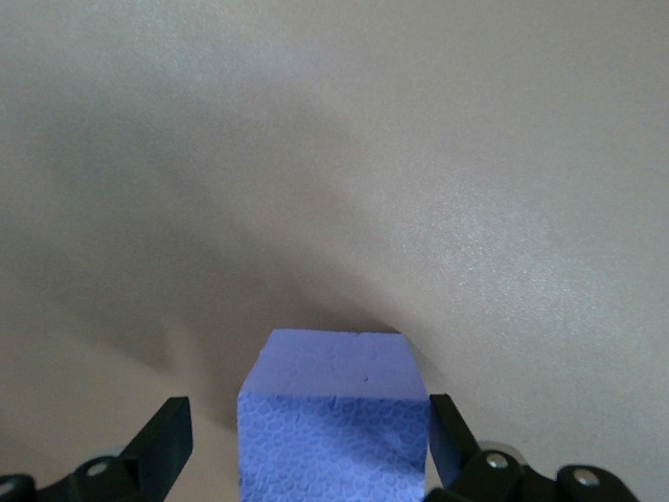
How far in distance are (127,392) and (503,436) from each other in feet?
0.58

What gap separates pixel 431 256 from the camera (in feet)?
0.57

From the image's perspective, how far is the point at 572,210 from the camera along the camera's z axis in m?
0.17

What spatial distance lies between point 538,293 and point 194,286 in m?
0.15

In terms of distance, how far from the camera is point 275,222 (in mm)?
173

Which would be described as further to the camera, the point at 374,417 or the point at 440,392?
the point at 440,392

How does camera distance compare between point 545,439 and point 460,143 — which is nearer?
point 460,143

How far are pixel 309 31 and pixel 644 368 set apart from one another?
0.21 m

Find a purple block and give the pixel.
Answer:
(335,418)

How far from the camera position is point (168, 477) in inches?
5.08

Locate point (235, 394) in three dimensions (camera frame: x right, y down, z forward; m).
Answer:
(-0.047, 0.065, 0.186)

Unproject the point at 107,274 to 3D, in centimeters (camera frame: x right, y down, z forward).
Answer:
(-10.2, 1.0, 17.8)

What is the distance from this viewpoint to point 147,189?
0.17 m

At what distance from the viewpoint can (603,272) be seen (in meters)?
0.17

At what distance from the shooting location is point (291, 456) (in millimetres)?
127

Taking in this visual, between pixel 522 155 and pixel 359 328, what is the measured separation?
10.1 centimetres

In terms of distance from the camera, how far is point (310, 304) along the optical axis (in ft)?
0.59
